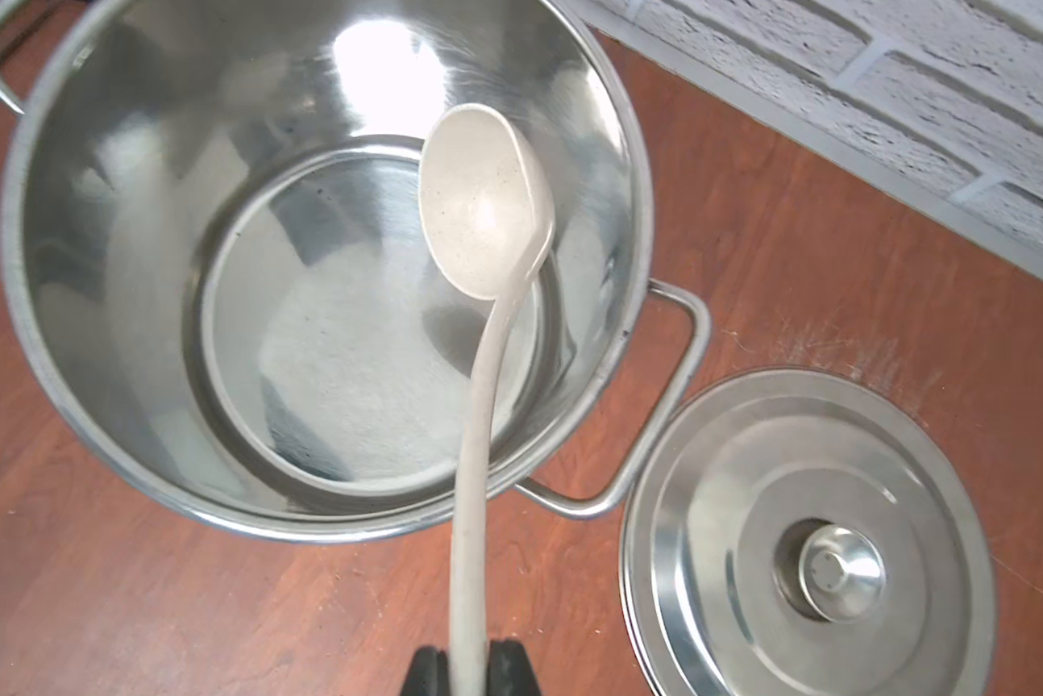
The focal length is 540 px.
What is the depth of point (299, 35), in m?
0.303
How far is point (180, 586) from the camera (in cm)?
34.2
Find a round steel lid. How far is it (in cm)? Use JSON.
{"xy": [805, 561], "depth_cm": 34.9}
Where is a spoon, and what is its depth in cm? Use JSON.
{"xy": [488, 208], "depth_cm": 25.9}
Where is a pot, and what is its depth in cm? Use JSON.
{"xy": [247, 329], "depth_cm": 36.9}
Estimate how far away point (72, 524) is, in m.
0.344
